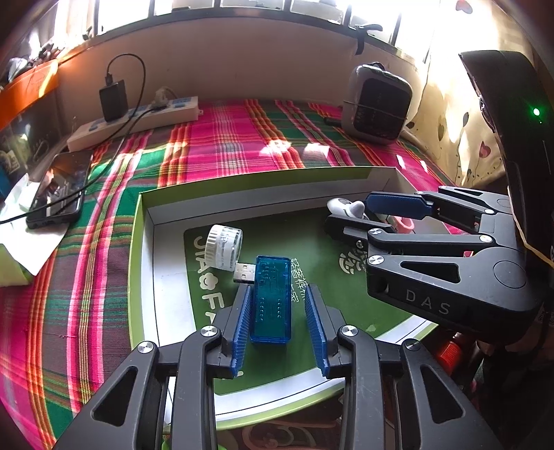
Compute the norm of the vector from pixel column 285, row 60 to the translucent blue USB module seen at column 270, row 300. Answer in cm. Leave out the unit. 46.2
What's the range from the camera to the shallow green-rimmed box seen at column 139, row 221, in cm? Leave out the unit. 11.9
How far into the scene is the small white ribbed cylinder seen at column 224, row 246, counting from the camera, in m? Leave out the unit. 0.122
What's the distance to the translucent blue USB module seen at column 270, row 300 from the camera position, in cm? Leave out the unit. 11.5
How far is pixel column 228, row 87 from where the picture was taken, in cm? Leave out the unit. 36.4
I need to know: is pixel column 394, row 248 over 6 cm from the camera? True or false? true
